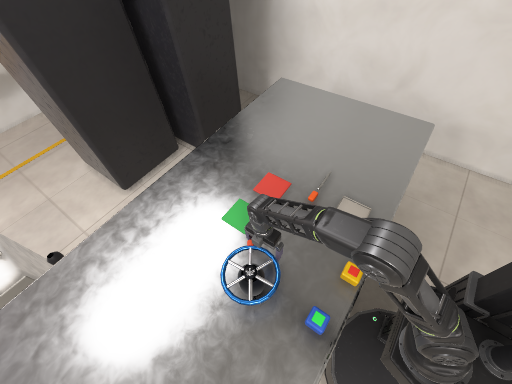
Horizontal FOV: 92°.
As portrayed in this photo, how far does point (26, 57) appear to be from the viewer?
4.368ft

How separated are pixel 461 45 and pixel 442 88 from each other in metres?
0.309

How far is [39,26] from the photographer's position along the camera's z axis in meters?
1.316

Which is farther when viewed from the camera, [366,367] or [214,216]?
[366,367]

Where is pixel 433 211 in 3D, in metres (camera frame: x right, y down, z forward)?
(1.429, 0.157, 1.982)

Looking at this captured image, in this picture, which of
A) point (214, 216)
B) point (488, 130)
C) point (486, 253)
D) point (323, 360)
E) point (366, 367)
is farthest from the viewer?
point (488, 130)

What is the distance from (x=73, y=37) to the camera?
1.453 m

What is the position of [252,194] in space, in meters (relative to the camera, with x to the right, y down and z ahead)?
(-0.016, 0.011, 1.111)

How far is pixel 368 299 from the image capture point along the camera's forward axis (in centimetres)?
160.7

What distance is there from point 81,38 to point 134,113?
0.580 meters

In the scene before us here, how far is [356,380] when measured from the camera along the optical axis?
45.75 inches

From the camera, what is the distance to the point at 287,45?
8.072ft

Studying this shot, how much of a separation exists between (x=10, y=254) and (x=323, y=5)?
269.5 centimetres

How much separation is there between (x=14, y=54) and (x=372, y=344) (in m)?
2.451

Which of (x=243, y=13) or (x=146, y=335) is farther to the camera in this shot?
(x=243, y=13)

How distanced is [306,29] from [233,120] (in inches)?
57.35

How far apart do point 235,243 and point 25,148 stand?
3.102 metres

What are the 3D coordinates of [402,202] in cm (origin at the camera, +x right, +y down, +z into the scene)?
(121.9, 8.7, 204.8)

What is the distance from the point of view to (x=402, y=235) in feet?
1.317

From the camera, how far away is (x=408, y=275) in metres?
0.393

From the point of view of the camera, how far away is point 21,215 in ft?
7.093

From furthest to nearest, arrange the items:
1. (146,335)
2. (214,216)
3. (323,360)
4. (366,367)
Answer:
(366,367), (214,216), (146,335), (323,360)

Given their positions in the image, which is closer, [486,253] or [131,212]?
[131,212]
